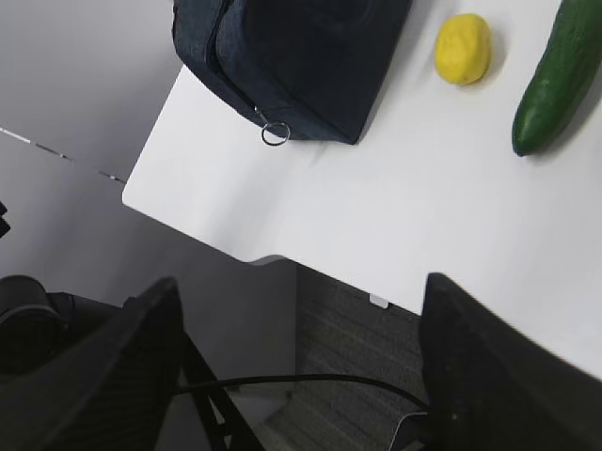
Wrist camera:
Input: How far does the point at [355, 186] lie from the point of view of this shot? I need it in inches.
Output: 18.1 inches.
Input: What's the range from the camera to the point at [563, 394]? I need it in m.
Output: 0.069 meters.
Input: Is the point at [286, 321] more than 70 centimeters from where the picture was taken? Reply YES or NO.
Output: YES.
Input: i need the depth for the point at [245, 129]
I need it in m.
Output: 0.626 meters.
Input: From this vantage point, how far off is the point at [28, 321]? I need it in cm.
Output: 41.5 centimeters.
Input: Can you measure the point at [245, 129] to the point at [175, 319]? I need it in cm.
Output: 53.3 centimeters.
